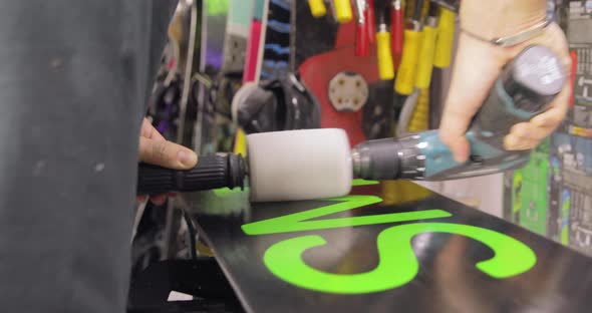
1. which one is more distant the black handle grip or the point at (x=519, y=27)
The black handle grip, it's more distant.
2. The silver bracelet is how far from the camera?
Roughly 61.6 centimetres.
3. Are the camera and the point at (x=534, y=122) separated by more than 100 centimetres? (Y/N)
N
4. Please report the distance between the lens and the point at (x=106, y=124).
Approximately 49.4 centimetres.
